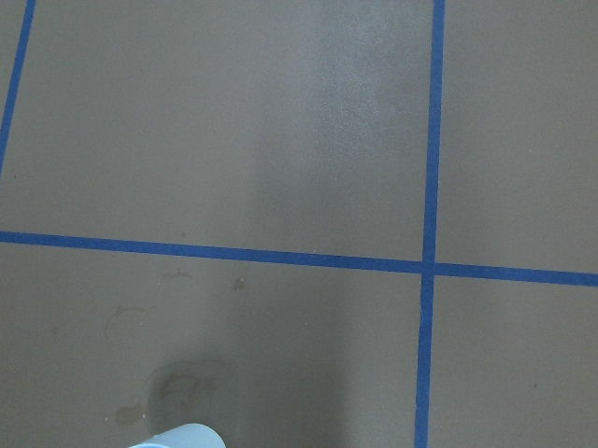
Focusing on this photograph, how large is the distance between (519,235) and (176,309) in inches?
11.38

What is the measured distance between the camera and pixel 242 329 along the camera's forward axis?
359mm

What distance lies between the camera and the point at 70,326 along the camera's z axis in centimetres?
37.5

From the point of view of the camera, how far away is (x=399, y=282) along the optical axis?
0.35 m

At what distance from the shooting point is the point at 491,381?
0.33 meters

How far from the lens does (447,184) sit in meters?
0.36

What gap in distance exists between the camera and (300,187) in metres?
0.37

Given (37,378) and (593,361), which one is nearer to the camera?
(593,361)

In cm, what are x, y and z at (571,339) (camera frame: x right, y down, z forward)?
(21.0, 9.0, 33.1)

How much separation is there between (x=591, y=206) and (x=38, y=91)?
50.2 cm

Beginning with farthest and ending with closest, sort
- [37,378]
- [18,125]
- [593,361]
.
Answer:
1. [18,125]
2. [37,378]
3. [593,361]

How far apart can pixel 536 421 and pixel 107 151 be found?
0.42 meters

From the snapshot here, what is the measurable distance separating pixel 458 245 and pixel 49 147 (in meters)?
0.38

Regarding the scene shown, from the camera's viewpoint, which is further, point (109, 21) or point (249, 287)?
point (109, 21)

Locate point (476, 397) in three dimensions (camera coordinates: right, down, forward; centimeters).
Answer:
(13.7, 13.5, 33.2)

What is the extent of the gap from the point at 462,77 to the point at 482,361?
237 millimetres

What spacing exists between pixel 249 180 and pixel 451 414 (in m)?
0.25

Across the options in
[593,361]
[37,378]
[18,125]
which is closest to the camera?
[593,361]

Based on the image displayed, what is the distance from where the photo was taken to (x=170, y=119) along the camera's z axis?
0.39 metres

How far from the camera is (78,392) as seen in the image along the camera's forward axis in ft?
1.20

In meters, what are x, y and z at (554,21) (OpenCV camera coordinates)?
(0.220, -0.174, 0.369)

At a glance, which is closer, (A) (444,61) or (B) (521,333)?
(B) (521,333)

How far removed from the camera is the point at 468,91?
36.8 cm
